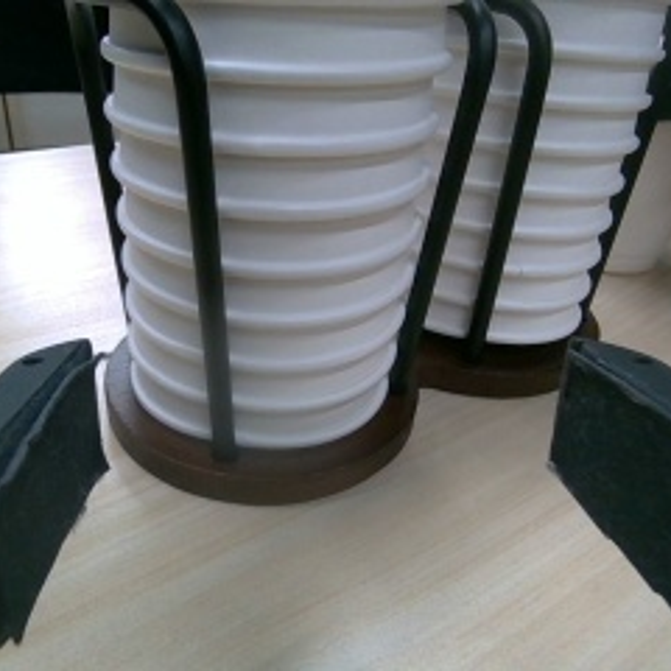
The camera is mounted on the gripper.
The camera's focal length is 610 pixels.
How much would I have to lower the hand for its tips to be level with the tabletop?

6.9cm

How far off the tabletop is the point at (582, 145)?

9.0cm

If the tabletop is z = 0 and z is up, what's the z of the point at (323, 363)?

4.2cm

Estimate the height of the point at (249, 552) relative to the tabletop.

0.0cm

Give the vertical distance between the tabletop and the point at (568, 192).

7.6cm

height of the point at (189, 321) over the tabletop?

5.1cm

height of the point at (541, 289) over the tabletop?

4.1cm

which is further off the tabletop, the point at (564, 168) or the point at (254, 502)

the point at (564, 168)

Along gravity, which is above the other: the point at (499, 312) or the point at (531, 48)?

the point at (531, 48)

